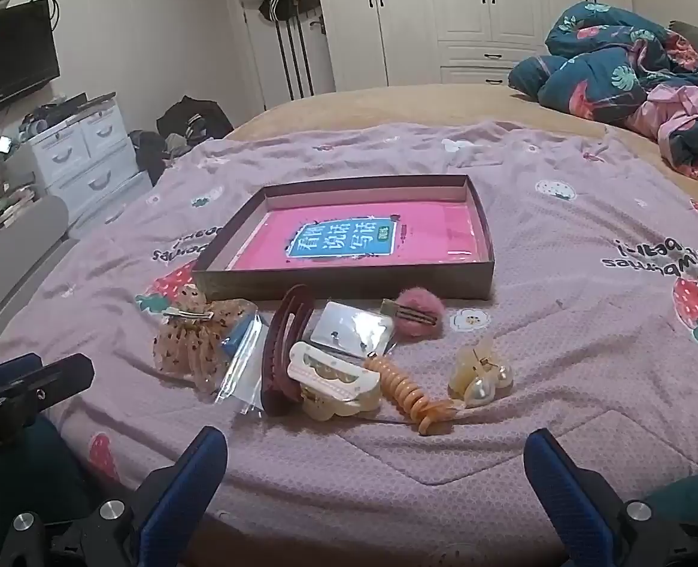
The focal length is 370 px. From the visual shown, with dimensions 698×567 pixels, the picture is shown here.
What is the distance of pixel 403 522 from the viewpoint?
18.4 centimetres

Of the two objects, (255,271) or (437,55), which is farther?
(437,55)

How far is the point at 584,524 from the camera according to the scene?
5.8 centimetres

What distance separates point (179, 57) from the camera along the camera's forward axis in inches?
85.62

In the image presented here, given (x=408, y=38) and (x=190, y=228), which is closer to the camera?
(x=190, y=228)

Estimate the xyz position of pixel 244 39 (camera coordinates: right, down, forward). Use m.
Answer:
(-1.025, -2.368, 2.853)

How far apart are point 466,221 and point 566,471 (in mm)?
401

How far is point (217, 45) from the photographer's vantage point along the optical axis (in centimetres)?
260.9

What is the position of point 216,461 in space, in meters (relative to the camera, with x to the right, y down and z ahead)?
(-0.042, 0.053, 0.098)

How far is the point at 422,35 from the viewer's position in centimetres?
221.9

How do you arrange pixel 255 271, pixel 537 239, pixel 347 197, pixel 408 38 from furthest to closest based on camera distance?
pixel 408 38 > pixel 347 197 > pixel 537 239 > pixel 255 271

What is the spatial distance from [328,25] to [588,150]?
97.20 inches

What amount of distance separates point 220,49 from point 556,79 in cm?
285.3

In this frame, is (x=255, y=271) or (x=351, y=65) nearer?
(x=255, y=271)

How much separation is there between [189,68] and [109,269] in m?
2.617

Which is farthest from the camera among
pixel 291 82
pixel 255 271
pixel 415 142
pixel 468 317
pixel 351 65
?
pixel 291 82

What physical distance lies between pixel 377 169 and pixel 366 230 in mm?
198

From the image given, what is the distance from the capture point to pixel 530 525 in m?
0.164

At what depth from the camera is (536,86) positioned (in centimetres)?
116.8

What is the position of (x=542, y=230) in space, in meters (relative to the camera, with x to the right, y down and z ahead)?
(0.227, -0.069, 0.390)

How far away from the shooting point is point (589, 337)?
0.247m

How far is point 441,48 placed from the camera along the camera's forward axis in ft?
7.411

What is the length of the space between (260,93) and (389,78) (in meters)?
1.412
